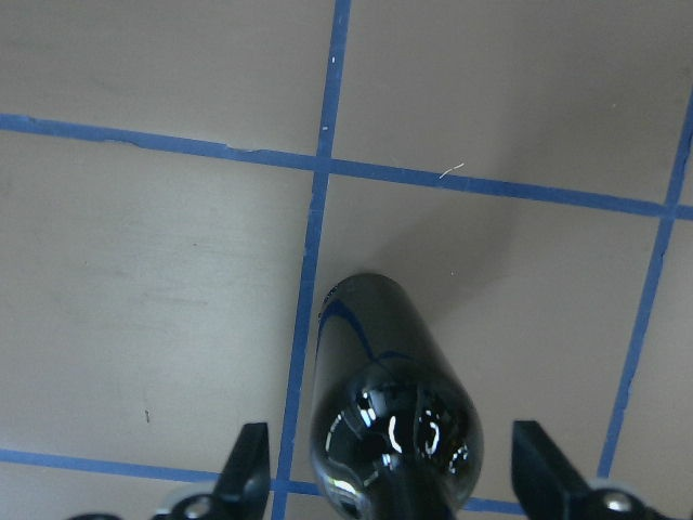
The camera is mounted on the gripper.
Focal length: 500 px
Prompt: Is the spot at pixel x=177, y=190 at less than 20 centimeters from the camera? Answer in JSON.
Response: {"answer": false}

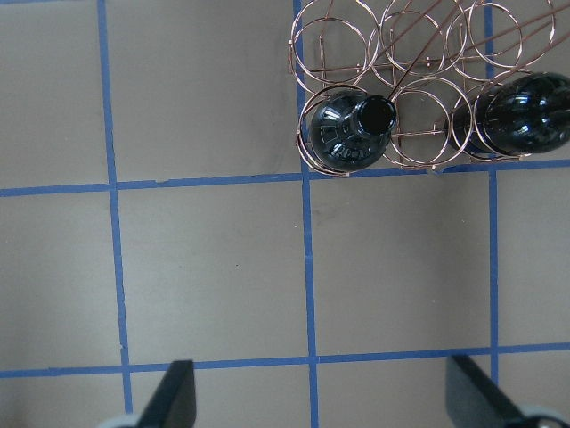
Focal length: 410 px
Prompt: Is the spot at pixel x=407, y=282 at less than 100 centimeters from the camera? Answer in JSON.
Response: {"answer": true}

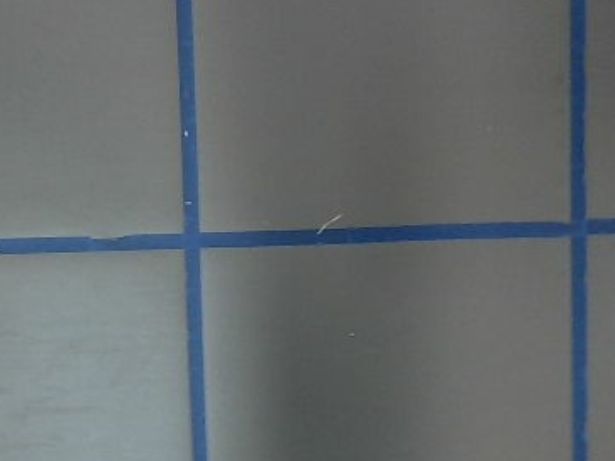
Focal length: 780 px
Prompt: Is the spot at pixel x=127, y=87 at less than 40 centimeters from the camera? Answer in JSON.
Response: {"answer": false}

